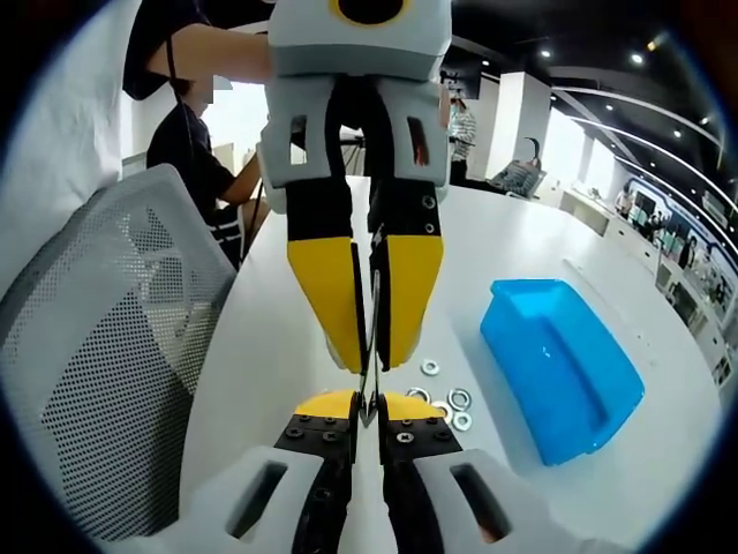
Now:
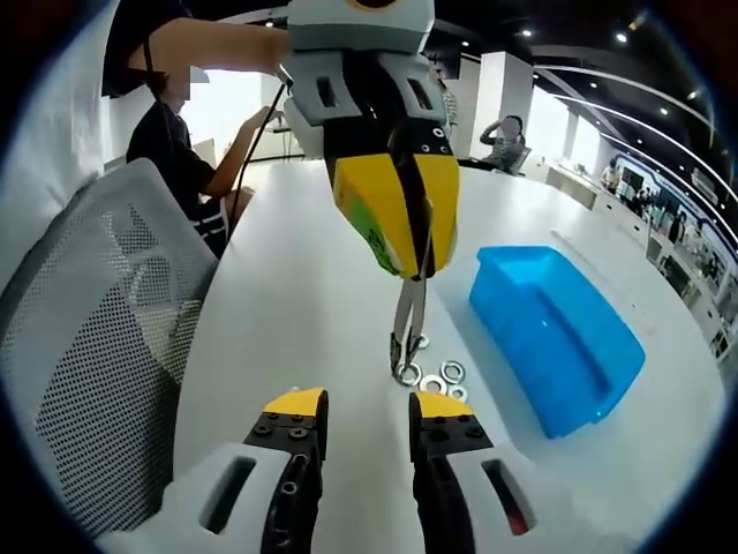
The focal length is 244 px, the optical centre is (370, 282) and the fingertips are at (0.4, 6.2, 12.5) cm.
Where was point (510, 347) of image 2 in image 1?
[516, 378]
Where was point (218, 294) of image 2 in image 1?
[235, 305]
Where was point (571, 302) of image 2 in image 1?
[577, 335]
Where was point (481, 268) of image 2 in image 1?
[493, 300]
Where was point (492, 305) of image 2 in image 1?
[502, 336]
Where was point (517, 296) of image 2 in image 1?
[525, 328]
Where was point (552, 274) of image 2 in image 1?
[561, 307]
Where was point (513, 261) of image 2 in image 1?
[525, 294]
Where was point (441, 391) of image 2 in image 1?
[446, 417]
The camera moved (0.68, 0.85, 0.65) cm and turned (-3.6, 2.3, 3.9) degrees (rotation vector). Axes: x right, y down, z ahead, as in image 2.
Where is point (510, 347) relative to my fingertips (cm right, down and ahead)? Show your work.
Same point in image 1: (516, 378)
Lens distortion: too large to triangulate
Depth: about 16.3 cm
Right of the camera: about 10.9 cm
Down from the camera: about 5.1 cm
From the fingertips = (right, down, depth) - fingertips = (10.9, 5.1, 16.3) - (0.4, 6.2, 12.5) = (10.5, -1.1, 3.8) cm
Between the fingers? no
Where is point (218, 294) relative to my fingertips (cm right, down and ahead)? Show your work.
Same point in image 1: (235, 305)
Lens distortion: too large to triangulate
Depth: about 20.1 cm
Right of the camera: about -14.5 cm
Down from the camera: about 1.2 cm
From the fingertips = (right, down, depth) - fingertips = (-14.5, 1.2, 20.1) - (0.4, 6.2, 12.5) = (-14.9, -5.0, 7.6) cm
Between the fingers? no
